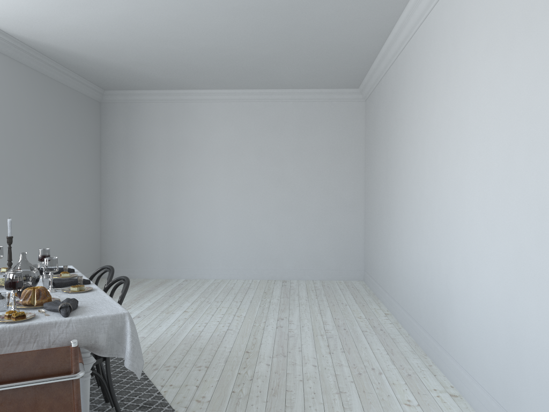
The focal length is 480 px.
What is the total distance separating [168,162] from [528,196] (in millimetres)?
6840

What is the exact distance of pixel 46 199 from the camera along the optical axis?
6715 millimetres

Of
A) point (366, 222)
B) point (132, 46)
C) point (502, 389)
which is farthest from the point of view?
point (366, 222)

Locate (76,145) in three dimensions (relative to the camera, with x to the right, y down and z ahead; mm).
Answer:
(-3174, -977, 7637)

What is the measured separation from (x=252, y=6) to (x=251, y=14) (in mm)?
211

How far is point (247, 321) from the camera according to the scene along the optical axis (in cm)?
557

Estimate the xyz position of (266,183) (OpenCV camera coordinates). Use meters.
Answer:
(-0.15, -0.40, 8.45)

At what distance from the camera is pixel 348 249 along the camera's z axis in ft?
27.6

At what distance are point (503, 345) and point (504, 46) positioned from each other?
1.79 meters

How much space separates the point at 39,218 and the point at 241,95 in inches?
152

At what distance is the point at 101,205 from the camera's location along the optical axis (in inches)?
337

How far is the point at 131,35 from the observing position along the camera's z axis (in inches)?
220

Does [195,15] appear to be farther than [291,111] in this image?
No

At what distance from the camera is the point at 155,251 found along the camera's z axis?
28.0 feet

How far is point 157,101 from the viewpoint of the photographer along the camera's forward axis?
334 inches

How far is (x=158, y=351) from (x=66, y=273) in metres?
1.34

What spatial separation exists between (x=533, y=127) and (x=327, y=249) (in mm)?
6056

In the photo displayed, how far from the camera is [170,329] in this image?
5.20 m

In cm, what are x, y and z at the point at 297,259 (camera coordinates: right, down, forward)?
(41, 96, 844)

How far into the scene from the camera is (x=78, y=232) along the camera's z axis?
7.69 m

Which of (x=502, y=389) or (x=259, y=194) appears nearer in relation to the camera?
(x=502, y=389)

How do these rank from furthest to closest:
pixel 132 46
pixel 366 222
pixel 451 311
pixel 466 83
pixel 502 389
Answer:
1. pixel 366 222
2. pixel 132 46
3. pixel 451 311
4. pixel 466 83
5. pixel 502 389

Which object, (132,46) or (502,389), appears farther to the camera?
(132,46)
